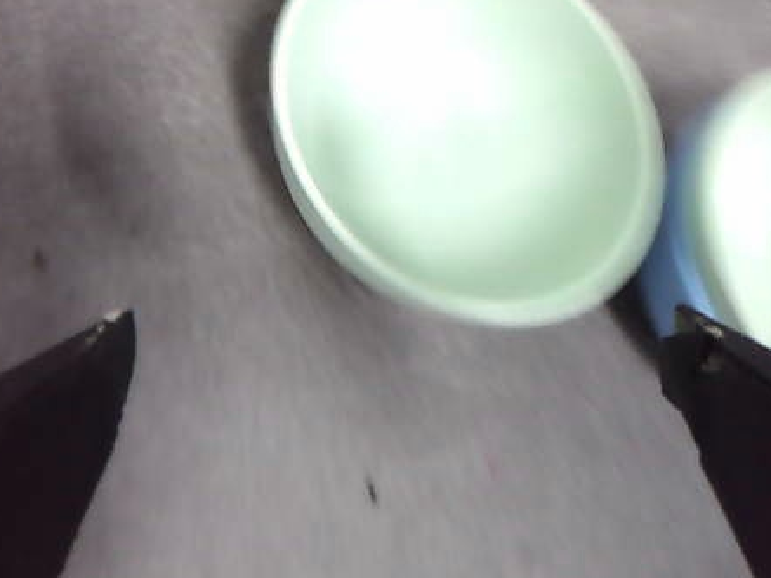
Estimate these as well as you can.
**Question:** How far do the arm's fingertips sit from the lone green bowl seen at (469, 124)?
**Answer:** 7.3 inches.

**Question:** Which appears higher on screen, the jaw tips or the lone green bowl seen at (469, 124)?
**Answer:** The lone green bowl seen at (469, 124).

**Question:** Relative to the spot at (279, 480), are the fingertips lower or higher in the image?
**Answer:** Higher.

